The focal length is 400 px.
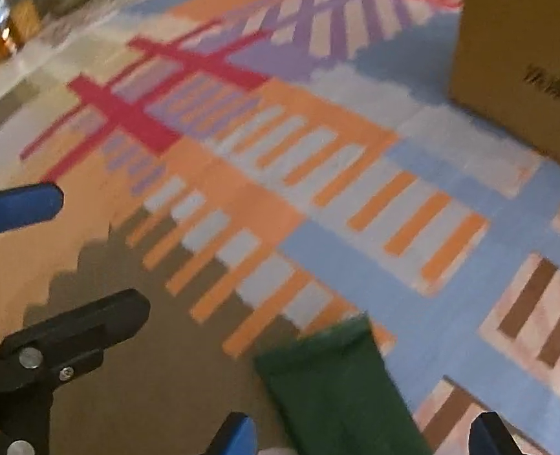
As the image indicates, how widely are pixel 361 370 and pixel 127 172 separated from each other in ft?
0.692

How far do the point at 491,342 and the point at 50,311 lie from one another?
242mm

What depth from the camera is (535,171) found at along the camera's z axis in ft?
0.680

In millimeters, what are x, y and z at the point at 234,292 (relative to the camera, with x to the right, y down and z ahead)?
(-22, 31, 191)

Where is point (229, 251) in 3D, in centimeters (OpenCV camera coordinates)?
(-2.6, 1.2, 20.7)

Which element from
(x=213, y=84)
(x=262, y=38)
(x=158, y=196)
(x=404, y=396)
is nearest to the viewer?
(x=404, y=396)

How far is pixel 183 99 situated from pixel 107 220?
125mm

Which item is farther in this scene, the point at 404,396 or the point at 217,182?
the point at 217,182

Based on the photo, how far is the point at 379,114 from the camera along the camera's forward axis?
0.257m

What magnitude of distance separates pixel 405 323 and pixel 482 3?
18.7 cm

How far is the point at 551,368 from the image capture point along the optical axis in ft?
0.448

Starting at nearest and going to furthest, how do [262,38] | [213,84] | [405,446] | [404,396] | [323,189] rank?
[405,446] → [404,396] → [323,189] → [213,84] → [262,38]

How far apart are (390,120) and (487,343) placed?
15.9cm

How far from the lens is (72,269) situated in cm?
22.6

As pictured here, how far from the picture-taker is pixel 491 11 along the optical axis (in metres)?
0.182

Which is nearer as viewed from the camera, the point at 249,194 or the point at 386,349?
the point at 386,349

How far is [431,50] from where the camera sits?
0.309 m

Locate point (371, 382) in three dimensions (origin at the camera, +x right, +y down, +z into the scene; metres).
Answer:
(0.035, 0.060, 0.143)

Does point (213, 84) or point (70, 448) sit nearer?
point (70, 448)

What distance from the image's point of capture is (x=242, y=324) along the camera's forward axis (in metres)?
0.180

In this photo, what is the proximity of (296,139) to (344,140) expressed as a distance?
0.031m

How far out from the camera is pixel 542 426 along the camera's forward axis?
123 millimetres

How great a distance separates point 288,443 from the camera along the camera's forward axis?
14.3 cm
